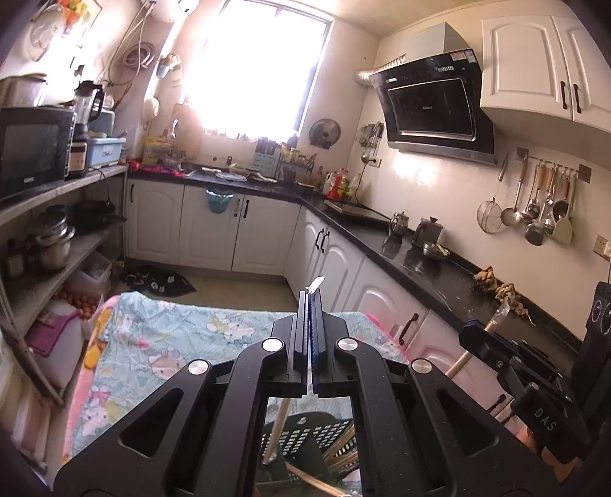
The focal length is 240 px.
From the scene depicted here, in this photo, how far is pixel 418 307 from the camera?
655 millimetres

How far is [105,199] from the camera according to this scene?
1132mm

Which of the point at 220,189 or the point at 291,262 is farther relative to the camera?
the point at 291,262

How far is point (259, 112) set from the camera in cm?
185.5

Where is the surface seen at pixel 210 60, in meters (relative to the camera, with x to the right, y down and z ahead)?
(-0.849, -1.647, 1.518)

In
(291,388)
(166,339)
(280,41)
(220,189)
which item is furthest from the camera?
(280,41)

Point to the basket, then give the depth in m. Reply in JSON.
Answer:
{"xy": [305, 436], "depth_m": 0.242}

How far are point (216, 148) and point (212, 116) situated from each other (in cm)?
30.3

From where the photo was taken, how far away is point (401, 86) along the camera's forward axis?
1.125 m

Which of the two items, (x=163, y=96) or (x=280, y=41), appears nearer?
(x=163, y=96)

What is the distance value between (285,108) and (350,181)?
91.9 centimetres

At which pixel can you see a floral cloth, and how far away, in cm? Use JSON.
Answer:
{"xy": [152, 344], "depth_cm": 38.7}

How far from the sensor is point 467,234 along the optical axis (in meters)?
1.014

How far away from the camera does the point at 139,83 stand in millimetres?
1095

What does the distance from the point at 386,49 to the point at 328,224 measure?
203.8cm

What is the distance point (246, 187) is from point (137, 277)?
986 millimetres

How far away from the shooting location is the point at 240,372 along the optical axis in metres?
0.062

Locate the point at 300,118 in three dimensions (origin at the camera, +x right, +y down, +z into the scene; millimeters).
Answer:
(-42, -1167, 1982)

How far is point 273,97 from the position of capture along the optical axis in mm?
1848
